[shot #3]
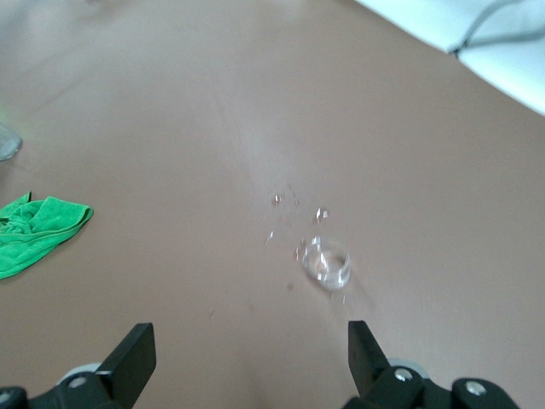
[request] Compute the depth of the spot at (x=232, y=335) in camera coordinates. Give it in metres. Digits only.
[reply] 0.417
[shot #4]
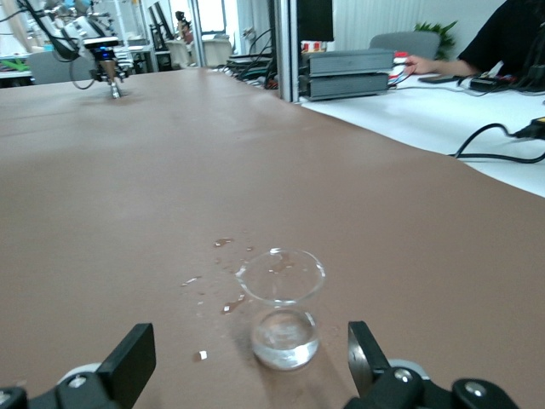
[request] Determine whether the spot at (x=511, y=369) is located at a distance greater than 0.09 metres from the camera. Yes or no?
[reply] Yes
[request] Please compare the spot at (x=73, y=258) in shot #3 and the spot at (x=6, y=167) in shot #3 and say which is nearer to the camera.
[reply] spot at (x=73, y=258) in shot #3
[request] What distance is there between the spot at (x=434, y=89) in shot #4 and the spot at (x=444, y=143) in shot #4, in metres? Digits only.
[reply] 0.543
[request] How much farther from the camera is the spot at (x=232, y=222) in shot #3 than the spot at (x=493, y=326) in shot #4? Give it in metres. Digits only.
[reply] 0.270
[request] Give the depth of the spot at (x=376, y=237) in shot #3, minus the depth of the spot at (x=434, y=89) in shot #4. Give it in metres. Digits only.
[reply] -0.593
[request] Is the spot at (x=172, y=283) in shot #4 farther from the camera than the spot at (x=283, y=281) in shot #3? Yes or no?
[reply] No
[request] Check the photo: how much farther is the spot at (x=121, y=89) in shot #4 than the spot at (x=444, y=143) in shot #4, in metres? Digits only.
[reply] 0.710
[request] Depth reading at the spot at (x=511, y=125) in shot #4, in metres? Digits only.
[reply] 0.655
